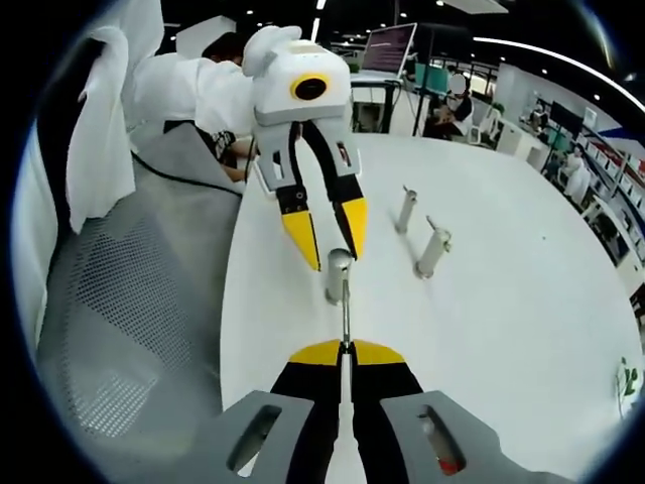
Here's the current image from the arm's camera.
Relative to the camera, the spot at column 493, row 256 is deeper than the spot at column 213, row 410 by one hundred twenty-five millimetres.
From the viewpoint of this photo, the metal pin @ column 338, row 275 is one hundred seventy-six millimetres away.
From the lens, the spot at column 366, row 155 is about four hundred fifty-eight millimetres away.
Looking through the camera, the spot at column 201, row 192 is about two hundred sixty-three millimetres away.
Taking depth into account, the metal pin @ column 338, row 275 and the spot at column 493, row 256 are two hundred fifty-four millimetres apart.
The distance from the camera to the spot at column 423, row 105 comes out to one thousand six hundred ninety-three millimetres.
